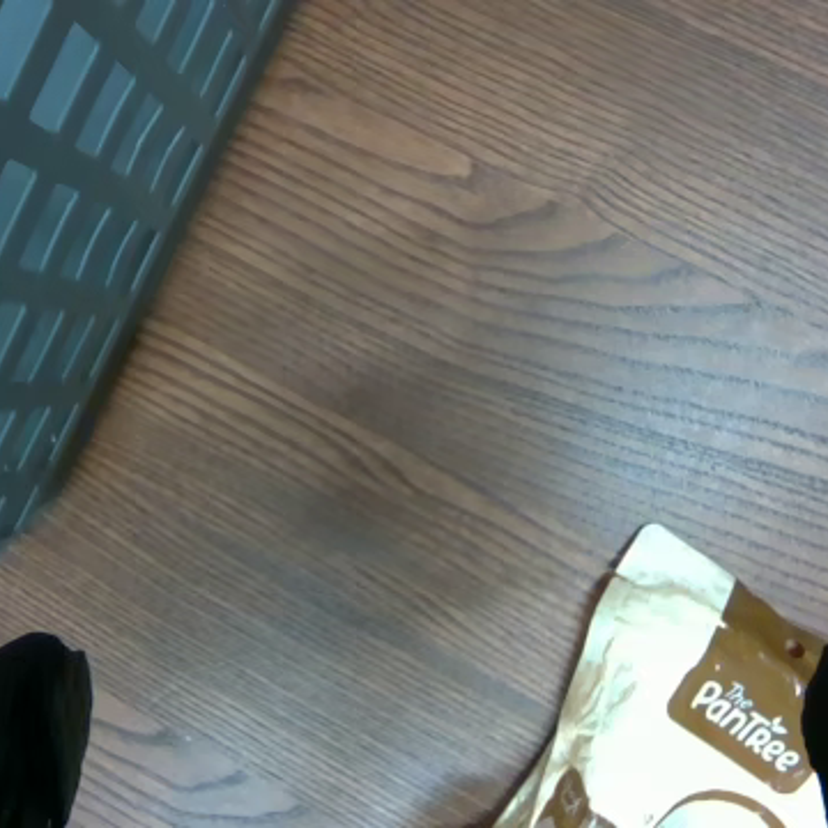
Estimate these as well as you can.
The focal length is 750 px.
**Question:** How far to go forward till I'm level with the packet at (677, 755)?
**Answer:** ~13.5 cm

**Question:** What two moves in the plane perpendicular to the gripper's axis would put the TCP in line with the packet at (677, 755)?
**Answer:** Right 9.7 cm, then down 17.9 cm

